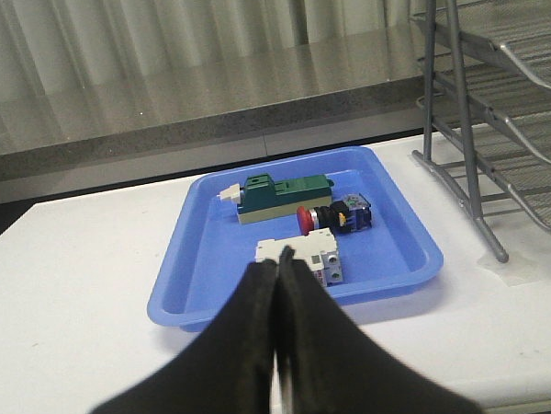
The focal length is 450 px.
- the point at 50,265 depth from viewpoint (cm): 57.4
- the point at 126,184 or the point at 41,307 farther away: point at 126,184
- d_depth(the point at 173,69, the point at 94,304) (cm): 71.8
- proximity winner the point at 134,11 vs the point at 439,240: point at 439,240
